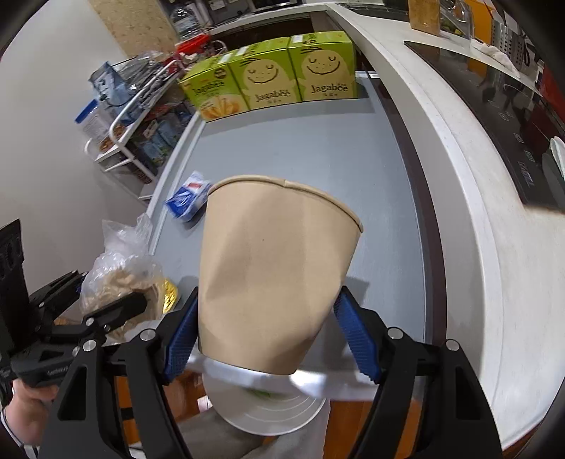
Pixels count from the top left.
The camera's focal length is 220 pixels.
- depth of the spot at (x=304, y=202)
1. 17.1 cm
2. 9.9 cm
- 2
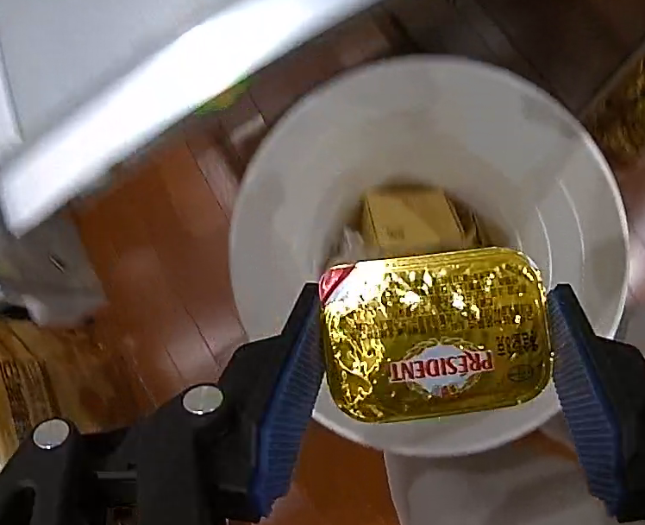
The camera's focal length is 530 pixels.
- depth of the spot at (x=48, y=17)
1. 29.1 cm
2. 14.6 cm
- 2
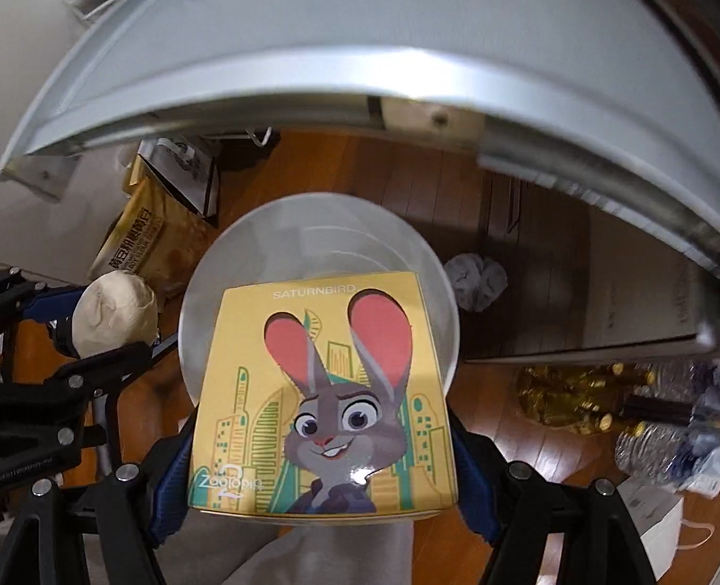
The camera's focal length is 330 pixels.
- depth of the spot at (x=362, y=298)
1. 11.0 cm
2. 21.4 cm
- 1
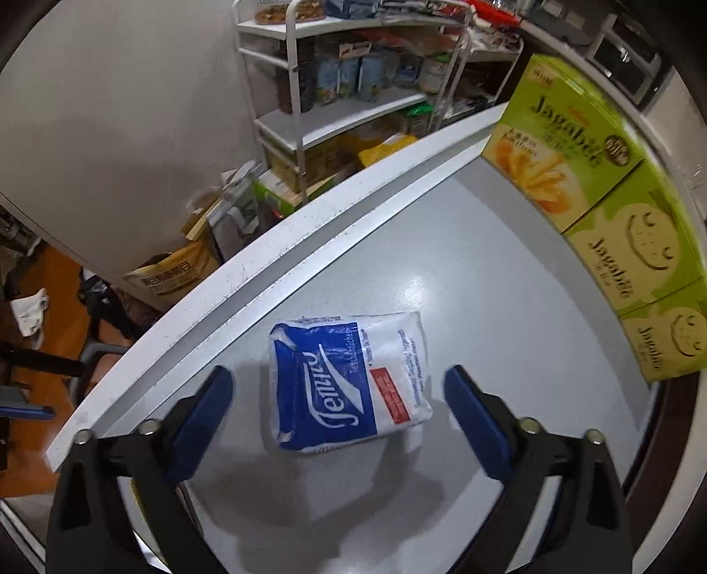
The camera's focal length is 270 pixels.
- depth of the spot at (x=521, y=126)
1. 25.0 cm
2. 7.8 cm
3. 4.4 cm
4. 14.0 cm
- 4
